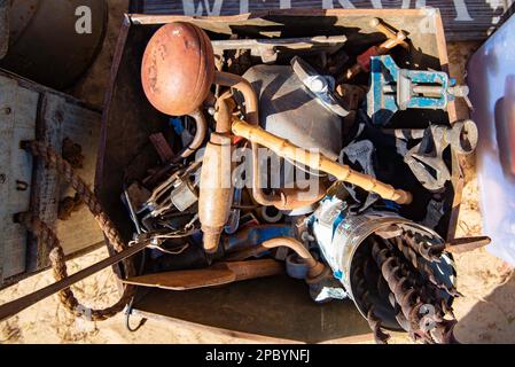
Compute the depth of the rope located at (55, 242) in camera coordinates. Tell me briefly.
Its depth is about 104.9cm.

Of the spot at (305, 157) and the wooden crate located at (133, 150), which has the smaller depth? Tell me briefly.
The spot at (305, 157) is in front.

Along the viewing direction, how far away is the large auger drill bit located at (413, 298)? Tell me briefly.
About 95.9cm from the camera.

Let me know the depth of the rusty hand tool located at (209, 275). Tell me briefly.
That's 109.1cm.

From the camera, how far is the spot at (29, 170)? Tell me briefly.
Roughly 107.5cm from the viewpoint.

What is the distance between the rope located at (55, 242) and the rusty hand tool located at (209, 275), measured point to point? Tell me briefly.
My estimate is 22.7cm.

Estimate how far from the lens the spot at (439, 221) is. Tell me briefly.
About 111.8cm.

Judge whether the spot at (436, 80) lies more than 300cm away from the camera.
No.

